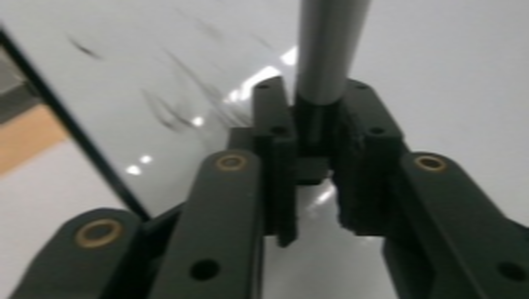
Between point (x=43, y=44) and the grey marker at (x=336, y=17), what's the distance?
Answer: ~8 centimeters
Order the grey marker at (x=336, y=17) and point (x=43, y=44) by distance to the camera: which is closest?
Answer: Closer: the grey marker at (x=336, y=17)
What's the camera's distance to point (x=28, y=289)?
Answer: Depth: 5 centimeters.
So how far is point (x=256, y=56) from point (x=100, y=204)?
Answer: Looks like 18 centimeters.
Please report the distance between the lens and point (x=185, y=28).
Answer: The depth is 12 centimeters.
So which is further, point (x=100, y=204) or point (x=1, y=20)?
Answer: That would be point (x=100, y=204).
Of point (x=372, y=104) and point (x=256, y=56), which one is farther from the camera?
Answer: Point (x=256, y=56) is farther.
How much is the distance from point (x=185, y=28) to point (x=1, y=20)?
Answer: The distance is about 5 centimeters.
